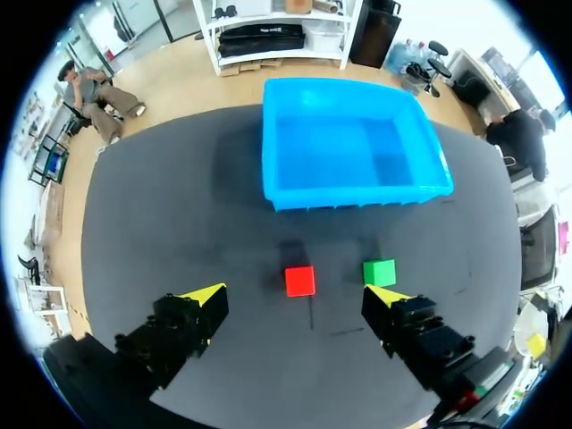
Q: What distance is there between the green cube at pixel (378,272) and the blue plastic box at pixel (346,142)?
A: about 18.2 centimetres
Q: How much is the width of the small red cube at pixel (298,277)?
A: about 2.9 centimetres
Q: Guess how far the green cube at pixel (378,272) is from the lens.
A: about 19.0 centimetres
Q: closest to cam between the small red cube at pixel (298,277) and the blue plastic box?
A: the small red cube
